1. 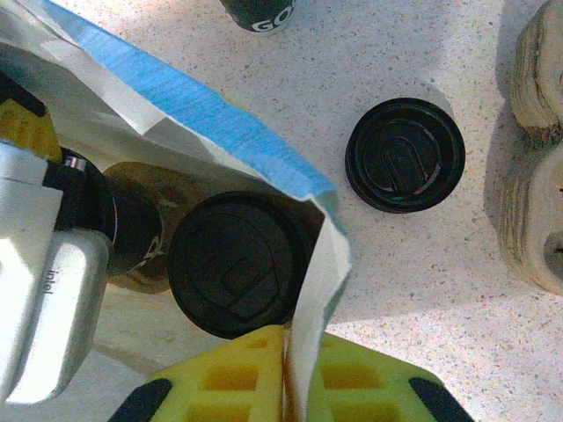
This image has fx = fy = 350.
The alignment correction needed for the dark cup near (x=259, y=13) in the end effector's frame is 0.022 m to the left and 0.096 m up.
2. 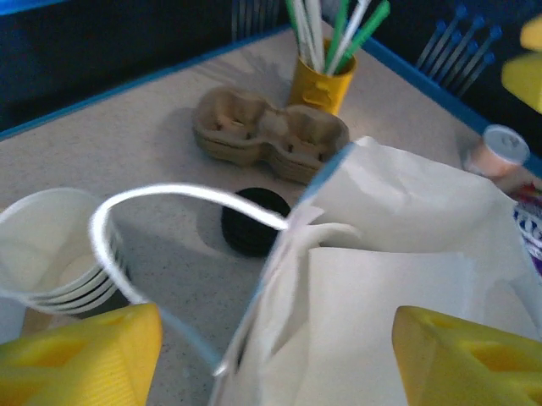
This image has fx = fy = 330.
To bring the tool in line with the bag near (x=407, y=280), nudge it right.
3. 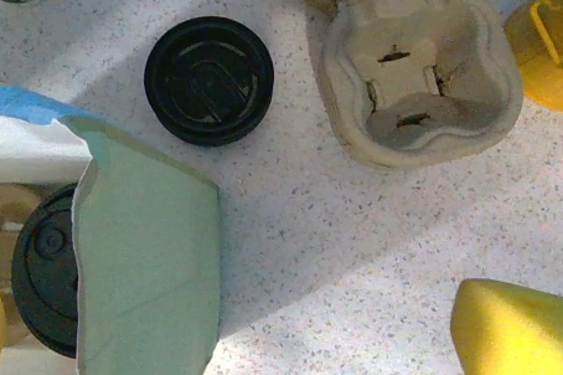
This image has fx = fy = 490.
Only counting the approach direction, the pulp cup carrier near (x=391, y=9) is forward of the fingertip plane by 0.228 m.
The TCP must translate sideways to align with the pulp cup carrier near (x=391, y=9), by 0.102 m to the right.
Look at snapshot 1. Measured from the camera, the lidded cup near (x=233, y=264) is 0.197 m away.
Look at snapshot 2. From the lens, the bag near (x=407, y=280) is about 0.222 m away.
